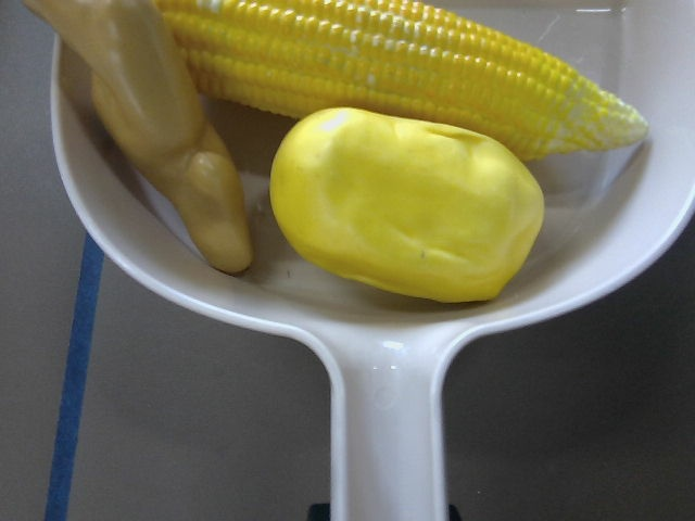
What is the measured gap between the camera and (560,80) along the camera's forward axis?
16.3 cm

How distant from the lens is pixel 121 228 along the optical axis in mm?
156

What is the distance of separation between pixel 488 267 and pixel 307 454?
127 millimetres

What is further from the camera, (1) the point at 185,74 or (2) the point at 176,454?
(2) the point at 176,454

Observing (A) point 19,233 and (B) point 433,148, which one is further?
(A) point 19,233

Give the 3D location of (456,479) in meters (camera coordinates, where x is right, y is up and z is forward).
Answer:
(0.049, -0.098, 0.229)

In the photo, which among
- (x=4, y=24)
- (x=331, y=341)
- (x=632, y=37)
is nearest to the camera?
(x=331, y=341)

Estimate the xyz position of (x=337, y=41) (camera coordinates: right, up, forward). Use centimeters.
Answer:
(-0.3, 6.9, 15.6)

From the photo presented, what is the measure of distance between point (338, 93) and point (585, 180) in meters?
0.11

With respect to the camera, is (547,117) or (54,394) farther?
(54,394)

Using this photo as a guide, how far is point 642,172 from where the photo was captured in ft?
0.60

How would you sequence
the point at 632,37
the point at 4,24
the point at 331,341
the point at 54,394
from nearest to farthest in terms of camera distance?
the point at 331,341 → the point at 632,37 → the point at 54,394 → the point at 4,24

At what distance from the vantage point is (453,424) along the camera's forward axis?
232mm

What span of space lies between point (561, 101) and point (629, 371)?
0.14 metres

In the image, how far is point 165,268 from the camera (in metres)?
0.15

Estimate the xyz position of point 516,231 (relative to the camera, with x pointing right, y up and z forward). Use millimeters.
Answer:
(53, 10, 160)

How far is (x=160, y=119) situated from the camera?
153 mm

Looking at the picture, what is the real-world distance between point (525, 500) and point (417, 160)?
169 millimetres

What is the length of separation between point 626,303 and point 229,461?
0.20m

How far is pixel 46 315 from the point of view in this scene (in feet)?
0.77

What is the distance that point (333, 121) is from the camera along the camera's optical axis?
15.3 cm

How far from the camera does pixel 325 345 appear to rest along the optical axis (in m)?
0.14

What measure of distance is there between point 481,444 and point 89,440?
178mm
